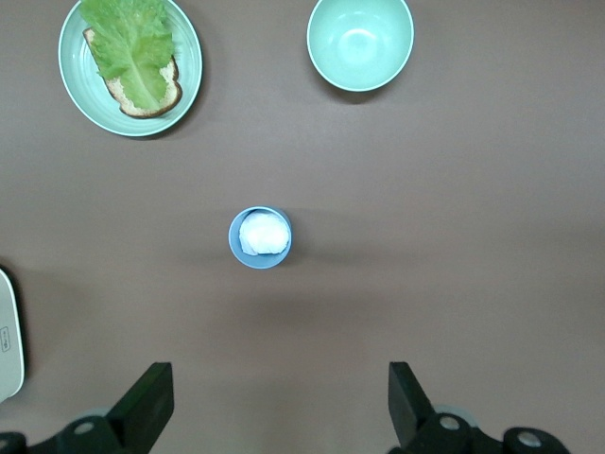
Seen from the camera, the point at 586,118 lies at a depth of 527 mm.
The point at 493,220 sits 555 mm from the camera.
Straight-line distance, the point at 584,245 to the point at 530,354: 191 mm.
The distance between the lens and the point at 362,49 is 511 mm.
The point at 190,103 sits 518 mm from the camera.
